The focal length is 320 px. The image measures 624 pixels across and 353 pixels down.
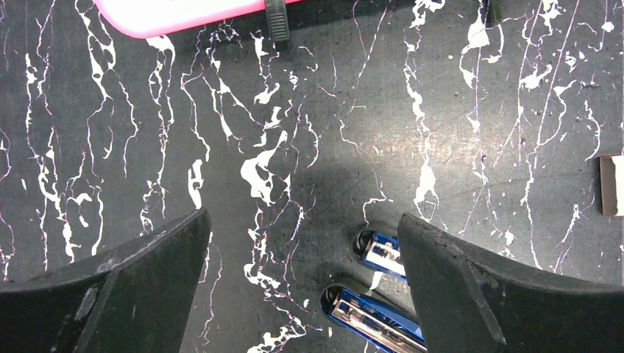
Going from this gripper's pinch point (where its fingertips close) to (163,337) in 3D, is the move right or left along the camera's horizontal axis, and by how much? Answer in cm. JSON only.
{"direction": "left", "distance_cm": 4.5}

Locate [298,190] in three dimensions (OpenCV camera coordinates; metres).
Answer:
(-0.006, 0.009, 0.244)

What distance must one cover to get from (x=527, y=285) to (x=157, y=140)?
0.870 ft

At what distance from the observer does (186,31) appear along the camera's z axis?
0.255m

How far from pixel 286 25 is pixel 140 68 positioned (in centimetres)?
14.1

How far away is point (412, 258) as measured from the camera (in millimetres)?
129

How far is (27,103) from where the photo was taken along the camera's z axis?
0.281 meters

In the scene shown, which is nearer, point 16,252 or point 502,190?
point 502,190

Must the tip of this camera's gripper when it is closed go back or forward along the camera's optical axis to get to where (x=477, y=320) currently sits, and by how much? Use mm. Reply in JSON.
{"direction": "back", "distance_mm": 70}

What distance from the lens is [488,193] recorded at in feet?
0.729

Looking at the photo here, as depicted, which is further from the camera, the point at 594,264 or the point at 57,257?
the point at 57,257

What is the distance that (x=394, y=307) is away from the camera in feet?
0.770

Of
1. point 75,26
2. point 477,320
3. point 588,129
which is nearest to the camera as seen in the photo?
point 477,320

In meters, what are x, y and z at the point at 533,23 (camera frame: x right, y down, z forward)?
(0.155, -0.106, 0.214)

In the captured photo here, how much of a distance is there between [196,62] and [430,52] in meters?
0.179

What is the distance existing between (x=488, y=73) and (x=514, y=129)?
4.3 cm

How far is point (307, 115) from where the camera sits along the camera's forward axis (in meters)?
0.241

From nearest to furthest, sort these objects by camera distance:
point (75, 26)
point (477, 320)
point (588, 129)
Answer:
1. point (477, 320)
2. point (588, 129)
3. point (75, 26)

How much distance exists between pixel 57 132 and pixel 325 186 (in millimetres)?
242

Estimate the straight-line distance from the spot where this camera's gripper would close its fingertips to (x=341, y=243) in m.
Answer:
0.100

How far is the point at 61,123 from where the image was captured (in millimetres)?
276

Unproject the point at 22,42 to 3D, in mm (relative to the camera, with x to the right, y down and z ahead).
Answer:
(-252, -122, 280)

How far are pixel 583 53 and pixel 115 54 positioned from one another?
35.1 cm

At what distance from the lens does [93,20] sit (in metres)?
0.268

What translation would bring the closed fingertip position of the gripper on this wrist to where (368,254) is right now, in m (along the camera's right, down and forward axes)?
(0.044, 0.032, 0.065)

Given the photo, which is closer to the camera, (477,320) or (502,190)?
(477,320)

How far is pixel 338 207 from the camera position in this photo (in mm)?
240
